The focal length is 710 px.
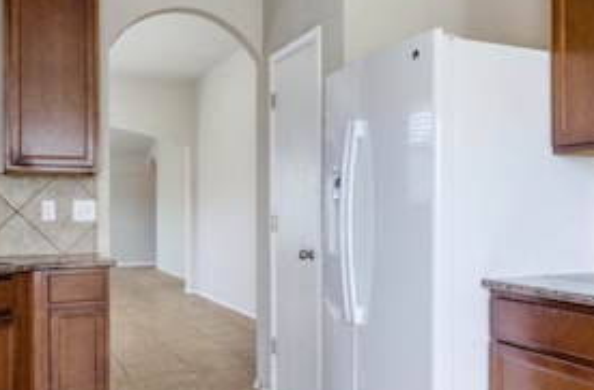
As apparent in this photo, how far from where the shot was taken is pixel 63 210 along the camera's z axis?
152 inches

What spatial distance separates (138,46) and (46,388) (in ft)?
16.1

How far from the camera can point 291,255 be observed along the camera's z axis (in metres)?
3.88

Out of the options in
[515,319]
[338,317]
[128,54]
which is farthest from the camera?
[128,54]

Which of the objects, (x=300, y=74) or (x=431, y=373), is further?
(x=300, y=74)

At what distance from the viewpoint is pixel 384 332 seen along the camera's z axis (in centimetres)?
265

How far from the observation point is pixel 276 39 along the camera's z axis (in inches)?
164

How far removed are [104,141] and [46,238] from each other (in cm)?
64

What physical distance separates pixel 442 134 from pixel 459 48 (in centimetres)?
30

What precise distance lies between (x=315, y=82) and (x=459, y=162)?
1.40 metres

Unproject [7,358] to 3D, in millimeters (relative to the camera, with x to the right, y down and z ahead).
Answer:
(-1249, 708, 3158)

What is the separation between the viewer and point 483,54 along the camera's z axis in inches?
94.9

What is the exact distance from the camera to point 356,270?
2771 millimetres

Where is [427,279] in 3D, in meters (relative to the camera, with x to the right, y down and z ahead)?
(0.44, 0.28, 2.38)

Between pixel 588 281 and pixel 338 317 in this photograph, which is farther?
pixel 338 317

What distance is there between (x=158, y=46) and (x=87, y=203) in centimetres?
400

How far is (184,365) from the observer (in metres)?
5.05

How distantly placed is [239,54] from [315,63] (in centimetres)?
403

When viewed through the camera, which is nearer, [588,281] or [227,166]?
[588,281]

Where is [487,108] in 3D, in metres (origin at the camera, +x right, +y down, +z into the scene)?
(0.66, -0.30, 2.41)

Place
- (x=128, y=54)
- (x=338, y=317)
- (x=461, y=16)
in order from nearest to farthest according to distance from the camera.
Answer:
(x=338, y=317) < (x=461, y=16) < (x=128, y=54)

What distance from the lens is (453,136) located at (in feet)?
7.72

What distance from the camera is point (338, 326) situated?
302cm
